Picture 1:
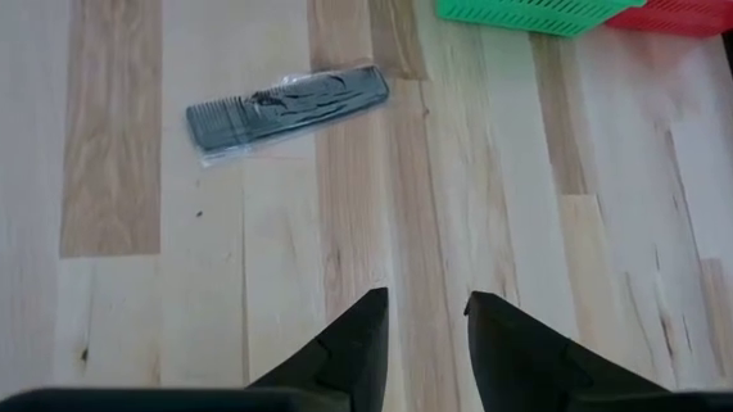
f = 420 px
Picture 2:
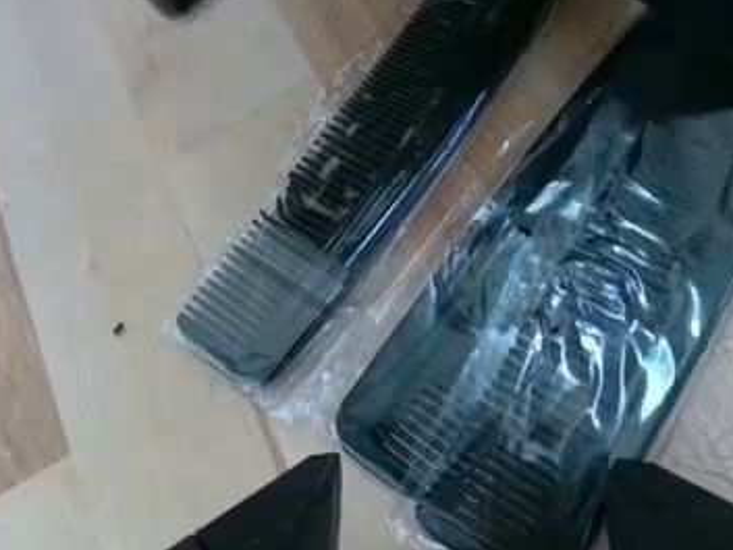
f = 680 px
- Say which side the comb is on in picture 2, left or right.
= right
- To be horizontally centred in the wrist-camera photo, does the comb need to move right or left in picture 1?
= right
